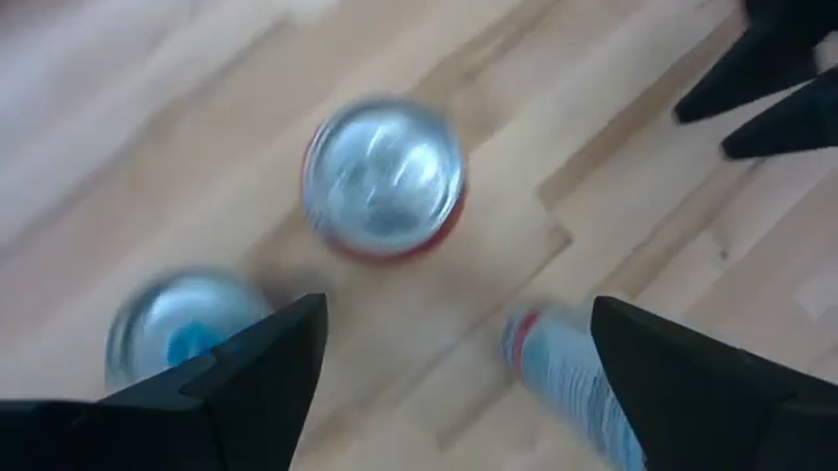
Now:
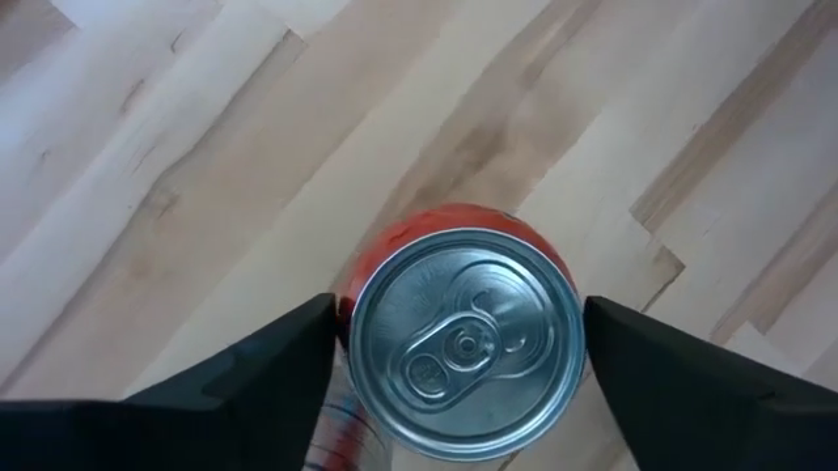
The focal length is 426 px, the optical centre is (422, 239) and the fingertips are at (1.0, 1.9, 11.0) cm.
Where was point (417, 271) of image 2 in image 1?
[363, 121]
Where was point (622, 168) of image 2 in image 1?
[532, 157]
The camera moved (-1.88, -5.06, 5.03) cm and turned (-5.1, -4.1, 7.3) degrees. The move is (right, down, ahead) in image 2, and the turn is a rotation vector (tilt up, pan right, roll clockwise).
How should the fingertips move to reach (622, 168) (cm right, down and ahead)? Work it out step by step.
In image 1: (532, 157)
Lens distortion: small
Without the rotation = (532, 157) rotated by (5.1, 4.1, -7.3) degrees = (554, 99)
Parallax in y = 99 − 168 = -69 px
Pixels from centre = 99 − 239 = -140 px
Depth = (focal length × move down − pixels from centre × move ahead) / parallax = (426 × (-5.06) − (-140) × 5.03) / (-69) = (-2155.56 − (-704.2)) / (-69) = -1451.36 / (-69) = 21.0 cm
Right of the camera = (x − centre x) × depth / focal length = (622 − 422) × 21.0 / 426 = 9.9 cm
Down from the camera = (y − centre y) × depth / focal length = (168 − 239) × 21.0 / 426 = -3.5 cm
From the fingertips = (right, down, depth) − fingertips = (9.9, -3.5, 21.0) − (1.0, 1.9, 11.0) = (8.9, -5.4, 10.0) cm
Would closing now pinch that exact spot? no
